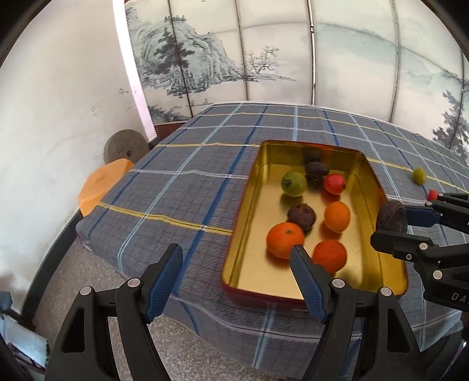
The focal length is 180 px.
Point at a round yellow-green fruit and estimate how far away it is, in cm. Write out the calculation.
Location: (293, 181)
Endpoints: (294, 171), (294, 197)
Size in the image = 197 - 171 = 26 px
True size ~ 3.5 cm
Depth = focal length * true size / size in the image = 180 * 3.5 / 26 = 24.2 cm
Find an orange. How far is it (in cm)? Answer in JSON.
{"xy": [284, 236], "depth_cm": 16.8}
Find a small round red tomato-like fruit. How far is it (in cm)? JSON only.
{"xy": [334, 183], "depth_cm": 22.5}
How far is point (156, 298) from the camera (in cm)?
6.9
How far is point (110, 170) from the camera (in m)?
0.714
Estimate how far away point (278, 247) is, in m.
0.168
